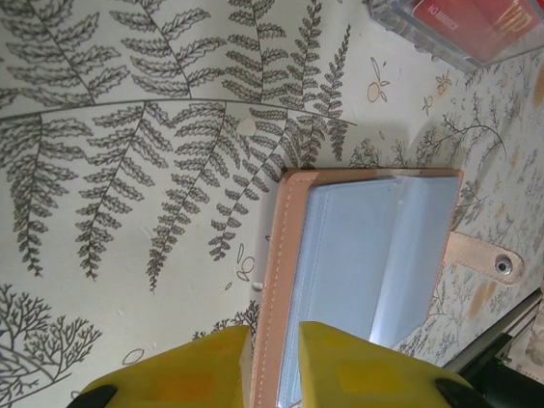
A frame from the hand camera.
From the camera's point of view, which is nearer: the spot at (91,142) or the spot at (296,149)? -> The spot at (91,142).
The spot at (296,149) to the spot at (208,170), how far? -> 0.037 metres.
Quick check: how far is the spot at (91,142) from the spot at (132,108)? -> 0.013 metres.
In terms of depth, which comes first from the camera: the spot at (520,262) or the spot at (118,204)? -> The spot at (118,204).
Could you estimate how far the spot at (36,184) is from the camera? -> 0.080 metres.
How much distance separates the camera from the spot at (132,108)? -> 0.090 metres.
Tell me how far it is between the spot at (36,184) and the spot at (520,262). -> 0.241 metres.
How far from the camera would you say the spot at (208,170) is? -> 0.109 metres.
